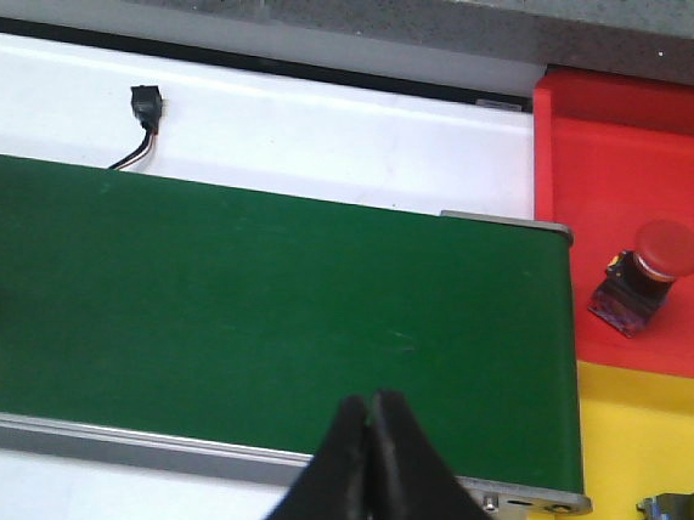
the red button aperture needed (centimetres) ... 4
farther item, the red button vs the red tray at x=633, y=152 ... red tray
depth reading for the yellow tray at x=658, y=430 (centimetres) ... 36
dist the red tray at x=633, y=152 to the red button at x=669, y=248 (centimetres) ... 17
